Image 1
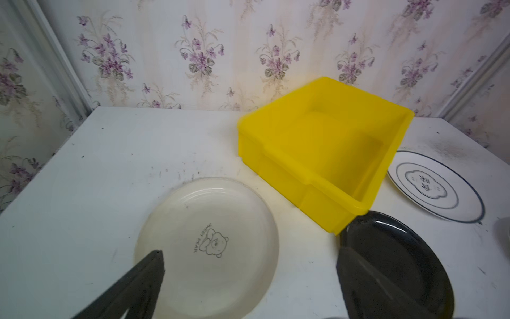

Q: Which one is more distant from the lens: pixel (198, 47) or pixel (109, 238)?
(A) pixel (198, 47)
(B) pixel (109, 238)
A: A
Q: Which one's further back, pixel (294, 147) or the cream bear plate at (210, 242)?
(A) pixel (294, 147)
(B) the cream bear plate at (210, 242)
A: A
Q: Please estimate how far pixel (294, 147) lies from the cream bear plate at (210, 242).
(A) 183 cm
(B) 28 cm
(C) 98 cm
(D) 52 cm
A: B
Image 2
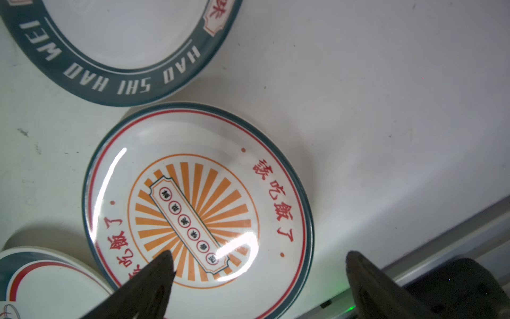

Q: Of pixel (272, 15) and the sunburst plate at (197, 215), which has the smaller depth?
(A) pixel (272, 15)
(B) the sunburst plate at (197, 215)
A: A
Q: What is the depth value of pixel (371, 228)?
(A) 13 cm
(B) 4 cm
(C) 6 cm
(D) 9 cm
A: A
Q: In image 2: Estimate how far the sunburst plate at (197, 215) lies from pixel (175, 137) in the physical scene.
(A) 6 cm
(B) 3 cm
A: A
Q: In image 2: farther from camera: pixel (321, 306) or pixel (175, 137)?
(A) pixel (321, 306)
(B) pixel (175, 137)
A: A
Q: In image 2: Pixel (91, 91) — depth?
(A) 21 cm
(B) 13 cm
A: B
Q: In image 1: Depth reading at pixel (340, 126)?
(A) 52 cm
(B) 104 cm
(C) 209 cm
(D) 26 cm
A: A
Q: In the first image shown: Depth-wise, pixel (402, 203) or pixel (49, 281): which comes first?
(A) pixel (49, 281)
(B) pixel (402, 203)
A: A
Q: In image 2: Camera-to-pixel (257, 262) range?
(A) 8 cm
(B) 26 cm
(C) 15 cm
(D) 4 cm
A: C
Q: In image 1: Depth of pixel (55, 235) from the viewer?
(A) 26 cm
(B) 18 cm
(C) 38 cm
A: A
